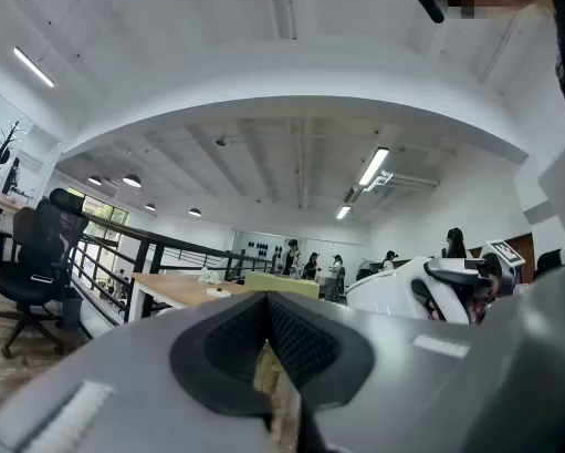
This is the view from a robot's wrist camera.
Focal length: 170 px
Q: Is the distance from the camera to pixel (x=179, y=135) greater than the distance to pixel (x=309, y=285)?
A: yes
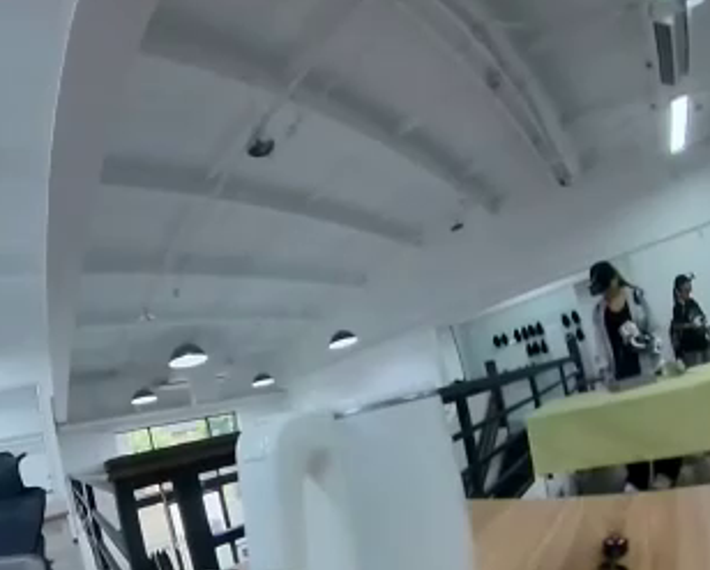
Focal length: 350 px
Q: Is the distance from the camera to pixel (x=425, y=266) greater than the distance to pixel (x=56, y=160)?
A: yes
